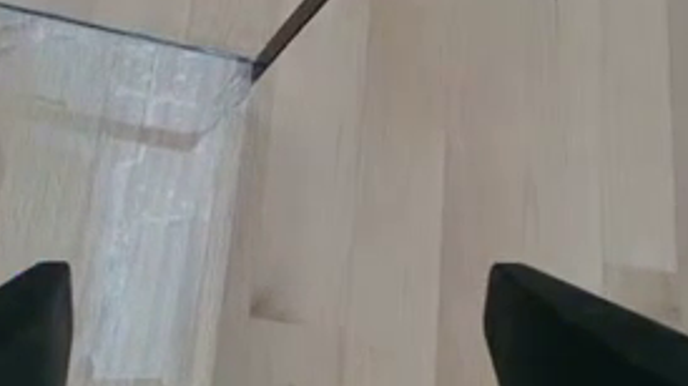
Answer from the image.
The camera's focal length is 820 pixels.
### between the spot at (277, 241) and the spot at (513, 119) which is further from camera
The spot at (513, 119).

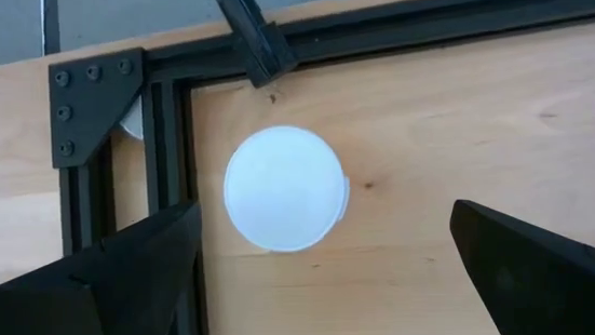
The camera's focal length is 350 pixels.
### between the spot at (308, 238) and the spot at (440, 141) which is further from camera
The spot at (440, 141).

